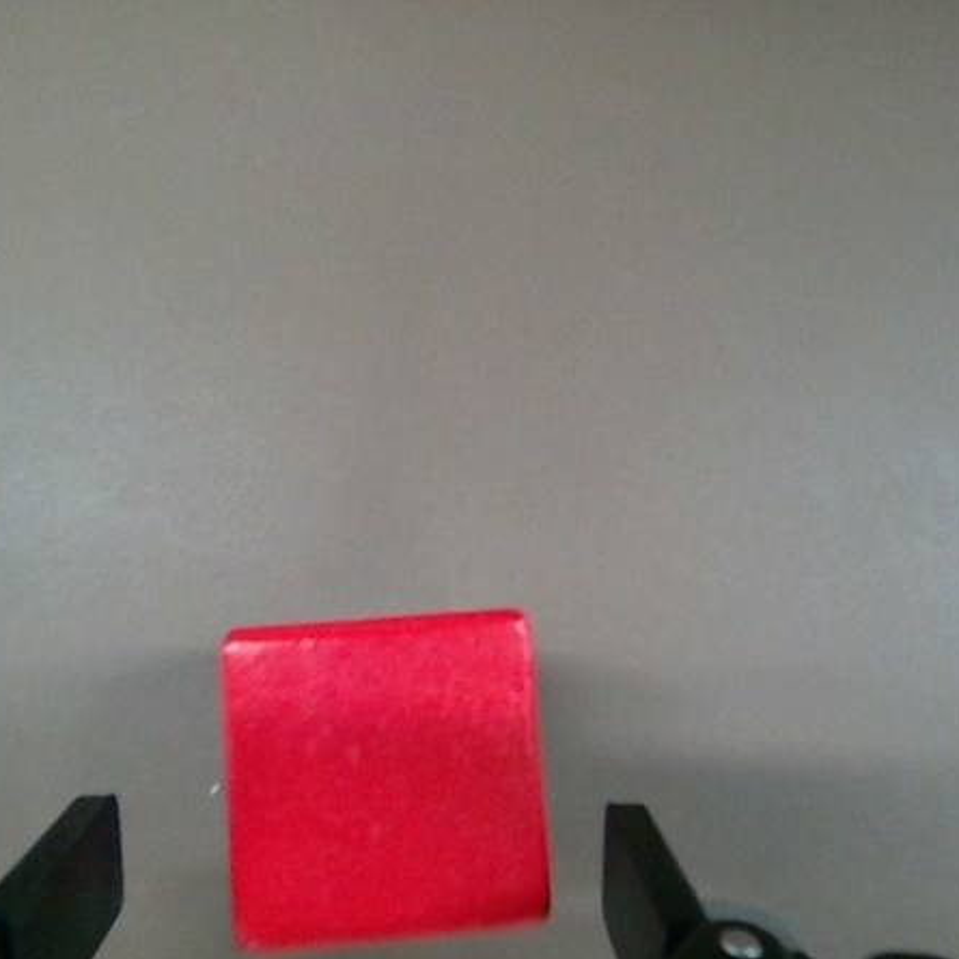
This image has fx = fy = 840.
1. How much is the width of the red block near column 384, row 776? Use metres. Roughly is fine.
My estimate is 0.05 metres.
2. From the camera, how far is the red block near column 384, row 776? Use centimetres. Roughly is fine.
Its depth is about 13 centimetres.
